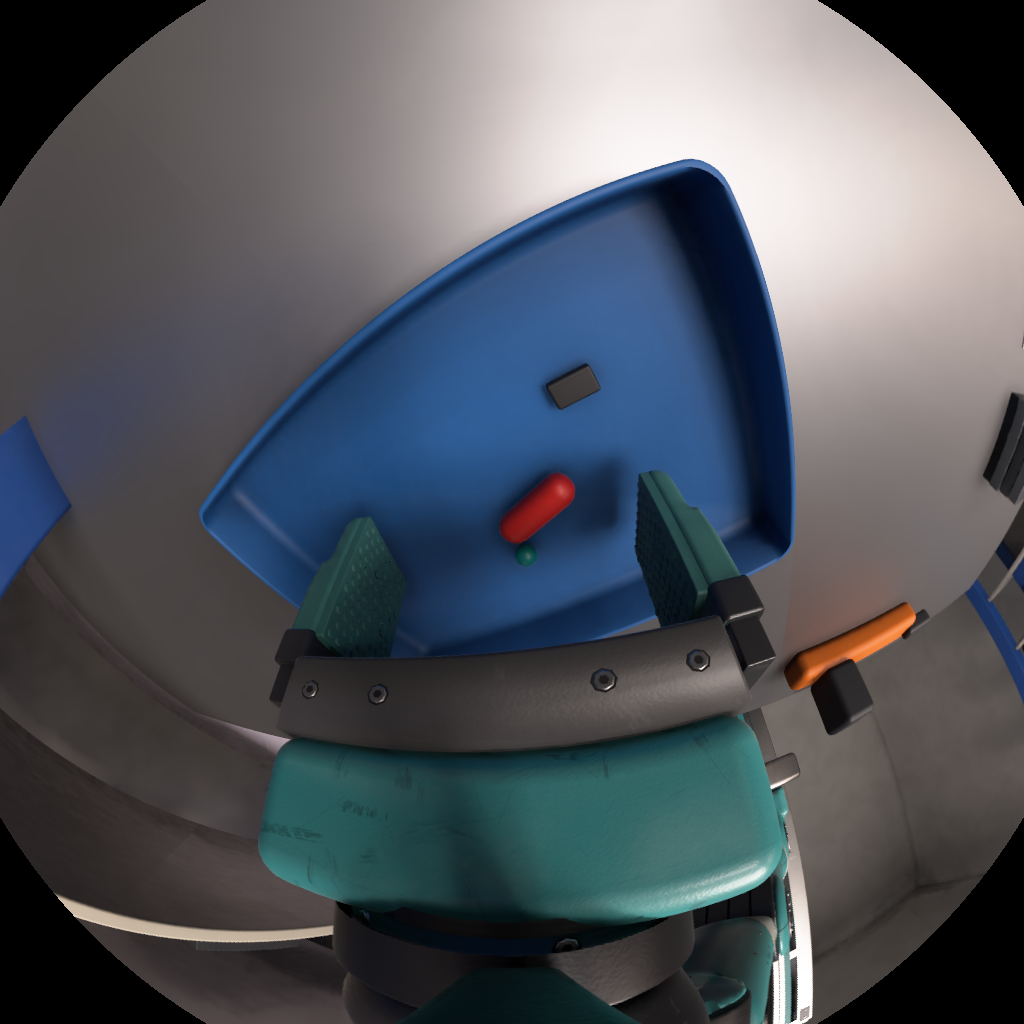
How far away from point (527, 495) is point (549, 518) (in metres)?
0.01

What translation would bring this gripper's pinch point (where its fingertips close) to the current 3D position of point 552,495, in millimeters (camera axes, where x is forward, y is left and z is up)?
(-5, -16, 14)

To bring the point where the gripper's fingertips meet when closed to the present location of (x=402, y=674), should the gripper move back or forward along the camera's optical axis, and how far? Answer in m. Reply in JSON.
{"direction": "back", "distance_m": 0.067}

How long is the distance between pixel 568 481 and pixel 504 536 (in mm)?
33

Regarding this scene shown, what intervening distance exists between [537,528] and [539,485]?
1.7 centimetres

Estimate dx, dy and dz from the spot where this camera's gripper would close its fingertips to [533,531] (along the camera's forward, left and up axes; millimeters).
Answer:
(6, -9, 1)

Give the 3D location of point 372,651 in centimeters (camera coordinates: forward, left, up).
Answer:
(10.7, 4.6, -4.6)

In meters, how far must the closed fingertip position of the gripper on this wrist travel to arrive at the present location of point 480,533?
0.03

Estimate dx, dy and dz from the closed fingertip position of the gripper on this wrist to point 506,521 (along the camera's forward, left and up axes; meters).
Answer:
(0.007, 0.001, 0.005)

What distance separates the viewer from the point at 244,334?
0.10 meters

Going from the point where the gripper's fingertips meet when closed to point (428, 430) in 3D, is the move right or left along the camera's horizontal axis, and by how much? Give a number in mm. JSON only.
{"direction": "left", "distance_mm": 29}

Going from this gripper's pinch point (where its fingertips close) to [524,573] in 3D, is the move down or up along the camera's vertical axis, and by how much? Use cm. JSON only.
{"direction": "down", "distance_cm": 2.1}

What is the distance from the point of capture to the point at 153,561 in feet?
0.58

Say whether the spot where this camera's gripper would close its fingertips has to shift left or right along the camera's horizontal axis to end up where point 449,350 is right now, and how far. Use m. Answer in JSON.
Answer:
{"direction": "left", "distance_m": 0.019}

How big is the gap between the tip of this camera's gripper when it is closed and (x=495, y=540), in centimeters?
2.7

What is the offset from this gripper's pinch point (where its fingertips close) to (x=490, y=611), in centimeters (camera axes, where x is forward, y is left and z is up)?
(5.9, 1.0, -4.6)

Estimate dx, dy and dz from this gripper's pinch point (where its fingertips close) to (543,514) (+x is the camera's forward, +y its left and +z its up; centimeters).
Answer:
(0.0, -1.3, 0.8)

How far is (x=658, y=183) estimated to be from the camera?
6.7 cm

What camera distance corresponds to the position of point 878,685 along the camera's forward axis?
89.92 inches

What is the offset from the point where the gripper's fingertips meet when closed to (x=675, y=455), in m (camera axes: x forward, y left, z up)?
(0.000, -0.066, 0.031)
